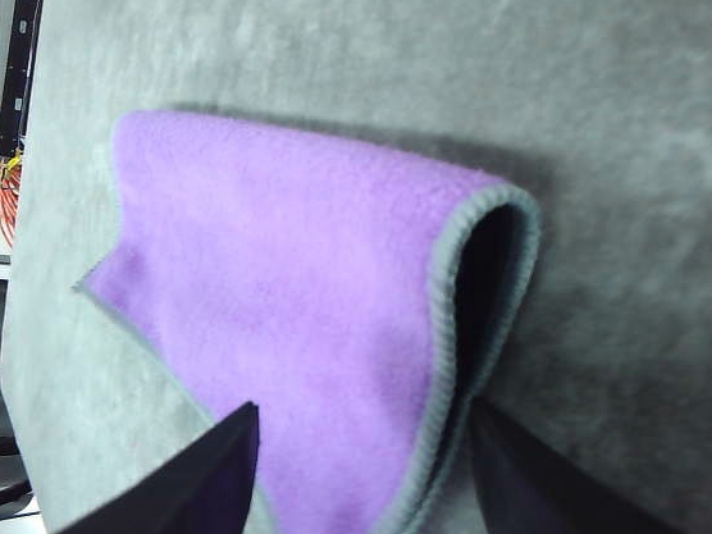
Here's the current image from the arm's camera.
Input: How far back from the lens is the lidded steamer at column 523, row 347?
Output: This photo doesn't show any lidded steamer.
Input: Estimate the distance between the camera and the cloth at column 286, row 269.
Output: The cloth at column 286, row 269 is at a depth of 18.3 centimeters.
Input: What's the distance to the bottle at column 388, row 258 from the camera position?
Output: This photo doesn't show any bottle.
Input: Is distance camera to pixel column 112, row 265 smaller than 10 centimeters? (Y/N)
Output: N
